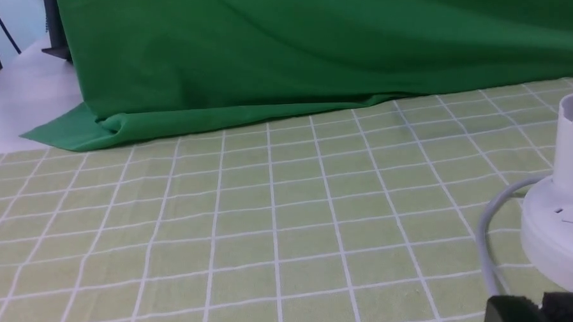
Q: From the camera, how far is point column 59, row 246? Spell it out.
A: four hundred seventy-five millimetres
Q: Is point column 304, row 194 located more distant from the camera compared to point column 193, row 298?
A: yes
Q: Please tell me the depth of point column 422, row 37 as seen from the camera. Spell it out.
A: six hundred ten millimetres
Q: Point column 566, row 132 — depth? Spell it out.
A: three hundred sixty-nine millimetres
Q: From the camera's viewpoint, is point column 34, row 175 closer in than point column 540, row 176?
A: no
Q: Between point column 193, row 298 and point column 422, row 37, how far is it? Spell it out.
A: three hundred seventy-five millimetres
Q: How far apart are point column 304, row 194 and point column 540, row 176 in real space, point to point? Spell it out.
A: one hundred ninety-two millimetres
